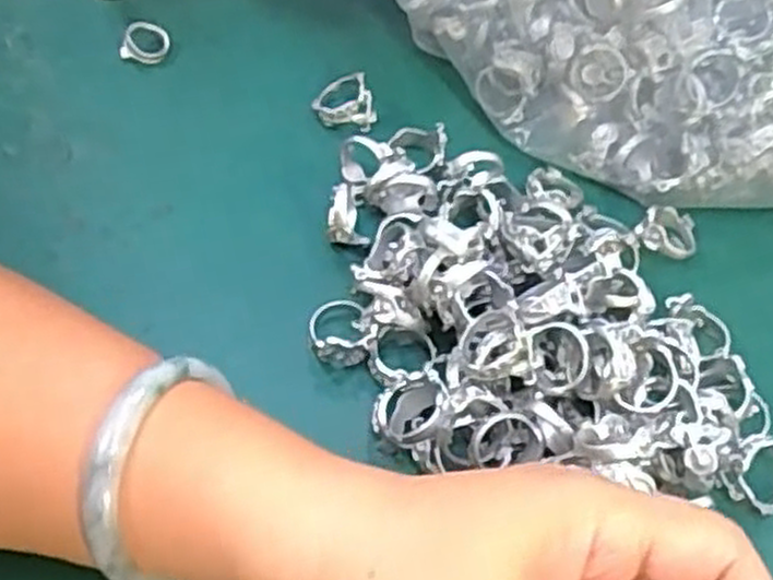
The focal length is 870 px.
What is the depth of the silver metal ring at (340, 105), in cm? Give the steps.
Opposite edges: (311, 106), (375, 106)
Actual size: about 3.0 cm
Apparent size = 375 - 311 = 64 px
Distance from the camera = focal length * actual size / apparent size = 870 * 3.0 / 64 = 40.8 cm
